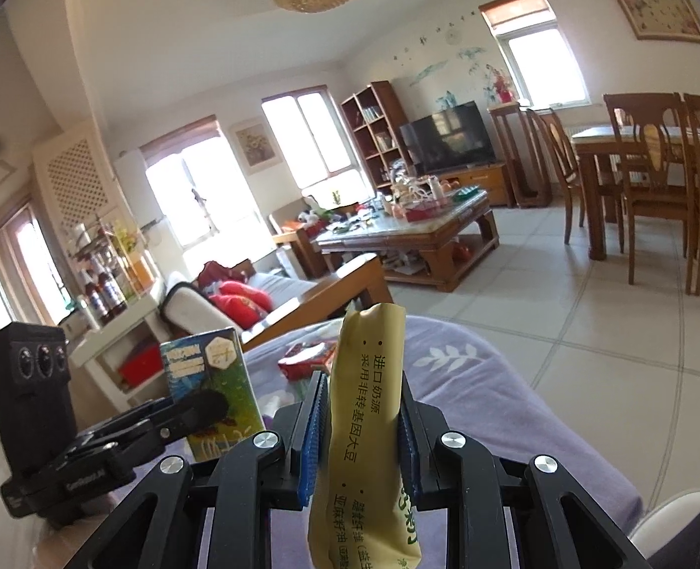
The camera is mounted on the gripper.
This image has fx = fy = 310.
Operator: which is deeper the spot at pixel [556, 325] or the spot at pixel [245, 106]
Tell me briefly.
Robot: That's the spot at pixel [245, 106].
Operator: which is deeper the spot at pixel [327, 480] or the spot at pixel [177, 317]
Tell me briefly.
Robot: That's the spot at pixel [177, 317].
Operator: which is deeper the spot at pixel [502, 75] or the spot at pixel [172, 430]
Tell me briefly.
Robot: That's the spot at pixel [502, 75].
